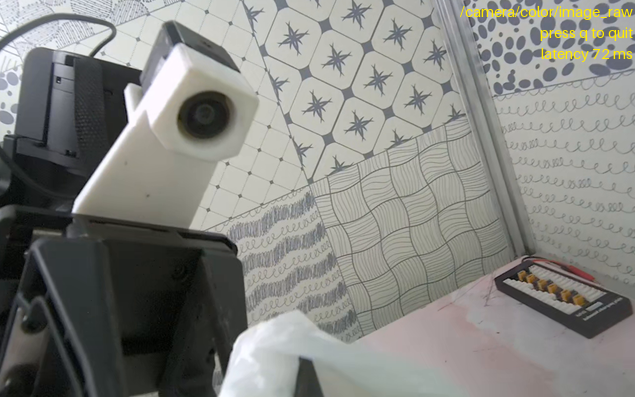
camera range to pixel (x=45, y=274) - 95 millimeters
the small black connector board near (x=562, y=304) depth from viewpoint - 463 millimeters
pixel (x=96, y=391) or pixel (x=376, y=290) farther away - Pixel (x=376, y=290)
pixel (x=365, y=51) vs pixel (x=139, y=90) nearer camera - Pixel (x=139, y=90)
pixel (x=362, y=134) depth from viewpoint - 589 millimeters
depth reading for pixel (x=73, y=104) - 165 millimeters
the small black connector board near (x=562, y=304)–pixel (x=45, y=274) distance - 551 millimeters
